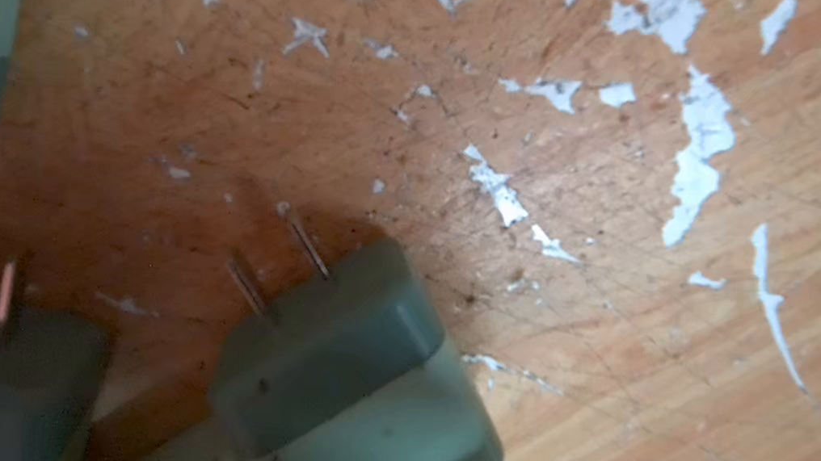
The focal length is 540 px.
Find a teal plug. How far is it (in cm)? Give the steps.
Location: (345, 399)
Endpoints: (236, 447), (439, 319)
Apparent size = √((439 − 236)² + (447 − 319)²) = 240 px
True size ≈ 4.0 cm
Depth = focal length × true size ÷ apparent size = 540 × 4.0 ÷ 240 = 9.0 cm
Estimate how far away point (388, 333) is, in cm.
9.2
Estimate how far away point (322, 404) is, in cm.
9.3
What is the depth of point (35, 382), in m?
0.089
